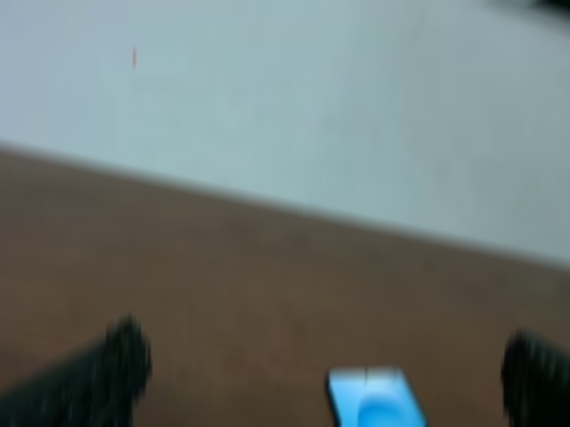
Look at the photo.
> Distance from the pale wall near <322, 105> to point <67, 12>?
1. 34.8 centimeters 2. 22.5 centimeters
1
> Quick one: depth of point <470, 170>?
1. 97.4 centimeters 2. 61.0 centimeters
2
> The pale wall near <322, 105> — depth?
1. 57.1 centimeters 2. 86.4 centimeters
1
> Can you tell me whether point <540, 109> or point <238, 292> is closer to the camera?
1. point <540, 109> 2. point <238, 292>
2
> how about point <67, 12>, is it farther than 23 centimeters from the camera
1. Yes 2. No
1
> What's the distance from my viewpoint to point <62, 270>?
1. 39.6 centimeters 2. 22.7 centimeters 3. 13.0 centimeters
1
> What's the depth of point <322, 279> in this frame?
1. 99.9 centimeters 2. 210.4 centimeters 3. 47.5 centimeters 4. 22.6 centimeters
3
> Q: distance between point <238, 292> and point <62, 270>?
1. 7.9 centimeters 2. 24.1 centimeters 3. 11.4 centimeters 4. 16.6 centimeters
4
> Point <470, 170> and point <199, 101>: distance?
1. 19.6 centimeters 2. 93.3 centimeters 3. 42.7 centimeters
3
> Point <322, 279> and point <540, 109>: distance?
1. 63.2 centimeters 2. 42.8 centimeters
2
